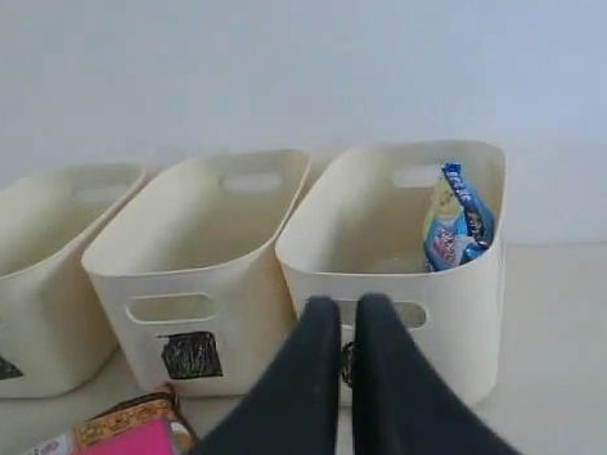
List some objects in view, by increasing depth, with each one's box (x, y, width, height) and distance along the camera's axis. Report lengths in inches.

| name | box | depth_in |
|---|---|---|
| white plastic bin | [84, 150, 226, 246] | 20.3 |
| blue snack bag | [423, 162, 72, 110] | 20.5 |
| white plastic bin | [276, 141, 229, 264] | 26.8 |

